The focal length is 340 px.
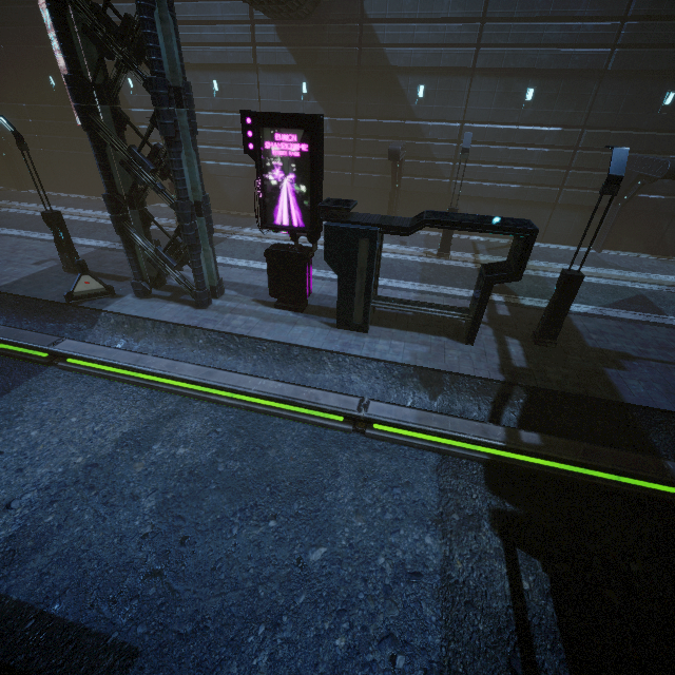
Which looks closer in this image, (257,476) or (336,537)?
(336,537)

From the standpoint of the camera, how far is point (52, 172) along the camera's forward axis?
87.4ft

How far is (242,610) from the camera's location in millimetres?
5785

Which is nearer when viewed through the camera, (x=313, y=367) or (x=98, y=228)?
(x=313, y=367)

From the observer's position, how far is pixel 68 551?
254 inches

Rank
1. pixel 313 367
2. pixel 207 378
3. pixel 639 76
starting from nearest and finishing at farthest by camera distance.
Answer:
1. pixel 207 378
2. pixel 313 367
3. pixel 639 76

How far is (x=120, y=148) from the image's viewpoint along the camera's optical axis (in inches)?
386

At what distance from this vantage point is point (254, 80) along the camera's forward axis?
1995 cm

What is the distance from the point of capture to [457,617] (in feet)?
19.1

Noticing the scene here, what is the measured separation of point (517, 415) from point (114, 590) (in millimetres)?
9826

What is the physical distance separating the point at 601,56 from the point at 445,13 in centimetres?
759

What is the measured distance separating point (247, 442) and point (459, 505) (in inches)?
208

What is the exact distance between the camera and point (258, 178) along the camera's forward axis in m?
10.2

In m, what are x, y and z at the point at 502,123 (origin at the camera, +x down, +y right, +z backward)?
(-11.61, 8.97, -18.34)

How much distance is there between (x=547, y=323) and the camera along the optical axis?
1055 cm

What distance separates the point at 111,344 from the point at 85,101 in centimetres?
723

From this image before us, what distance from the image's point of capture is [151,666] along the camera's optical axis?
5.16 m

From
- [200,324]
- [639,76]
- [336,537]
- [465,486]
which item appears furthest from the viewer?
[639,76]

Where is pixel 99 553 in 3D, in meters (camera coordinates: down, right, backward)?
(4.12, -4.54, -6.44)

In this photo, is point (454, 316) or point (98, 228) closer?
point (454, 316)

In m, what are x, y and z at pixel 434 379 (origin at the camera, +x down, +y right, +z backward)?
(1.22, 2.82, -9.88)

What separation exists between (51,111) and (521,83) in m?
30.4

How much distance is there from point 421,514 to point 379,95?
20833mm
